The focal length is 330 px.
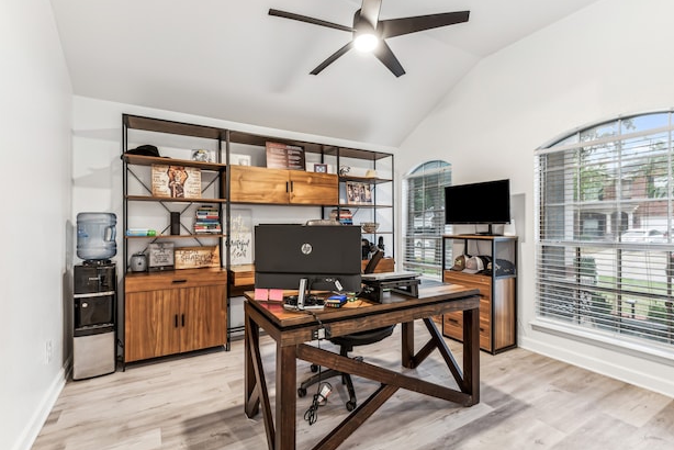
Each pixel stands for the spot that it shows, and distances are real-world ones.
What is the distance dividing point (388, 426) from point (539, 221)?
2.56m

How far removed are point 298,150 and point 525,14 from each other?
107 inches

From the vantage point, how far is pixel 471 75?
13.3 feet

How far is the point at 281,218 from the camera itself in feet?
14.0

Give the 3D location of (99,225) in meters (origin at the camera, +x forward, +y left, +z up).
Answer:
(3.08, 2.20, 0.00)

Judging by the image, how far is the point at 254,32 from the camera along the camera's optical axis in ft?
9.84

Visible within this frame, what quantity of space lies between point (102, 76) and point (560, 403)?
4665 millimetres

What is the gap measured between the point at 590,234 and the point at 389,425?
2.53m

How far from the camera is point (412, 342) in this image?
3018mm

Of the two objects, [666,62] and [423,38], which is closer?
[666,62]

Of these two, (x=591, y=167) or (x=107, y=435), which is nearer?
(x=107, y=435)

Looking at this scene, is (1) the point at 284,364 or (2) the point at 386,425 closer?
(1) the point at 284,364

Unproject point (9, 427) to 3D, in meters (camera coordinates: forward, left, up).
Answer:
(1.69, 1.66, -1.02)

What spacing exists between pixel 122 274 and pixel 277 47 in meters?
2.72

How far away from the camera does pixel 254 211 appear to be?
4076mm

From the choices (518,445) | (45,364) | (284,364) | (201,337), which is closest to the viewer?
(284,364)

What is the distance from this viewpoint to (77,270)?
2.78 metres

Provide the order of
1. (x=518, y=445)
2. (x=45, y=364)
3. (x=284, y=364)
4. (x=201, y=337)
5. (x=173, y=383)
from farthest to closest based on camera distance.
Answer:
(x=201, y=337), (x=173, y=383), (x=45, y=364), (x=518, y=445), (x=284, y=364)

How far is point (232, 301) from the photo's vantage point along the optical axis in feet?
12.8

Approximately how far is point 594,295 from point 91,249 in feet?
15.2

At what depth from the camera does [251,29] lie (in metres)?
2.97

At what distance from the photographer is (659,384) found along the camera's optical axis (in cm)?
256

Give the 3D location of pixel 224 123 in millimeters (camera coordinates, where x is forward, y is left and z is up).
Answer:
(3886, 1320, 1191)
